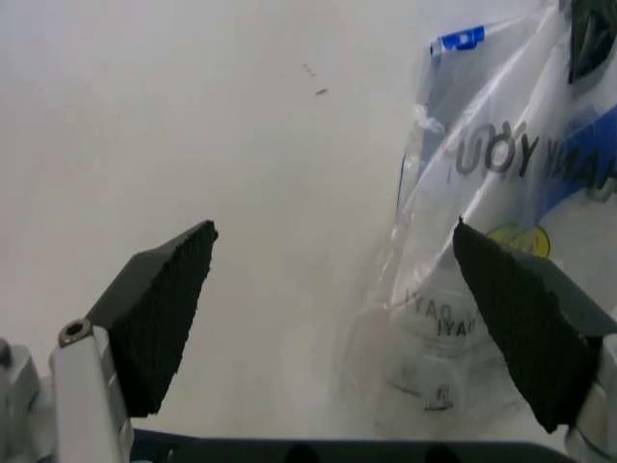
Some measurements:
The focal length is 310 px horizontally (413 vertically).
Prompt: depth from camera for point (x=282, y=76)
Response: The distance from the camera to point (x=282, y=76) comes out to 11.8 inches.

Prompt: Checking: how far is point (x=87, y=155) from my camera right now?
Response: The z-distance from the camera to point (x=87, y=155) is 12.1 inches.

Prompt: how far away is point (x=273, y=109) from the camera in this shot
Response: Point (x=273, y=109) is at a depth of 12.1 inches.

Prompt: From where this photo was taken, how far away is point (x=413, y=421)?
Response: Measured from the camera, point (x=413, y=421) is 13.4 inches away.

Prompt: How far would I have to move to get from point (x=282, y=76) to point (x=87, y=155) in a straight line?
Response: The estimated distance from point (x=87, y=155) to point (x=282, y=76) is 7.9 inches.

